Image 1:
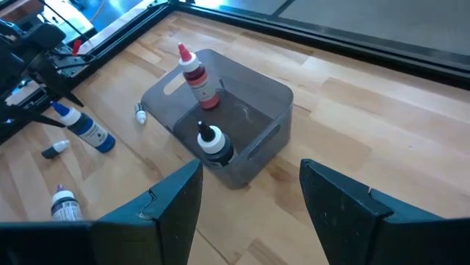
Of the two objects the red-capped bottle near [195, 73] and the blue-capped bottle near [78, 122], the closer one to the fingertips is the red-capped bottle.
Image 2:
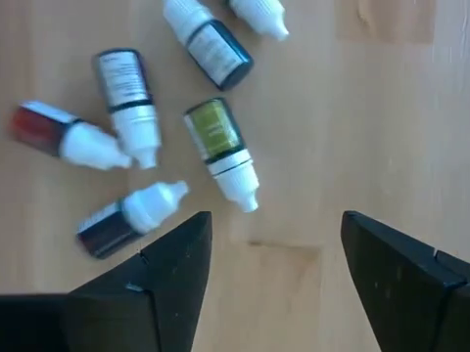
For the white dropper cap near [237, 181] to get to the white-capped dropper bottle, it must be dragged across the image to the left.
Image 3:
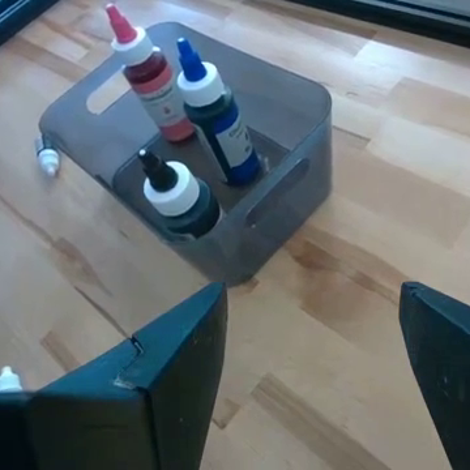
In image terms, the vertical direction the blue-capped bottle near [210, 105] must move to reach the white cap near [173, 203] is down.
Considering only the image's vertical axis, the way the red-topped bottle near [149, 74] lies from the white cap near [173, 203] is up.
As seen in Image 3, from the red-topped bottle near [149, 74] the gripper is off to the right.
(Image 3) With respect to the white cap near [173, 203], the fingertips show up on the right side of the frame.
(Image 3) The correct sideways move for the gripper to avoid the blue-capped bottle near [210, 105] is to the right.
